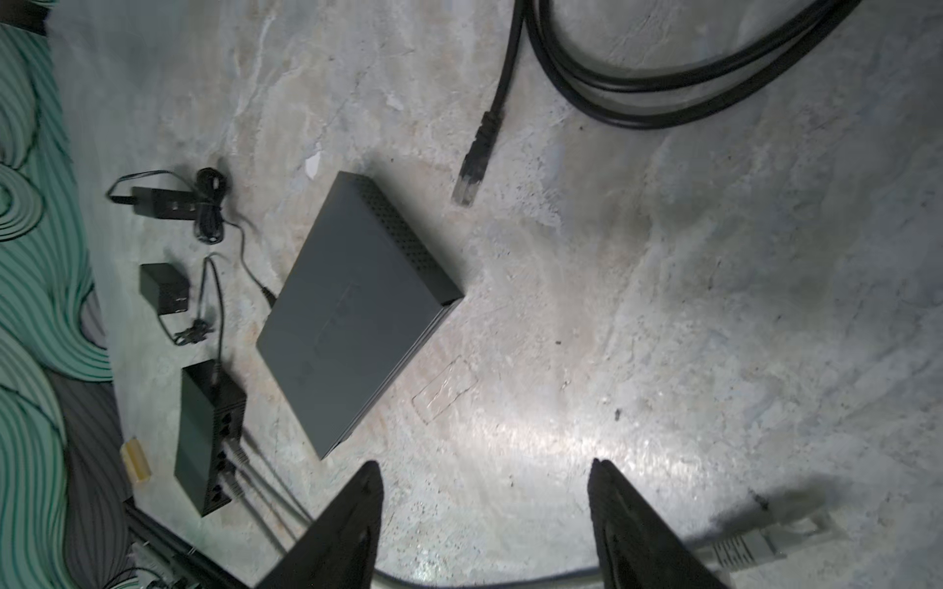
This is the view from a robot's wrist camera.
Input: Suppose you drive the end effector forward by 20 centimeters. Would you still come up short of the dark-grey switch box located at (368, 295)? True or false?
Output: false
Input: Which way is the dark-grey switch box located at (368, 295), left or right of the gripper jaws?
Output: left
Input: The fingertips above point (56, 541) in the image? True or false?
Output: true
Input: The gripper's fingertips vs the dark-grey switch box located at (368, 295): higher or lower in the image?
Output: lower
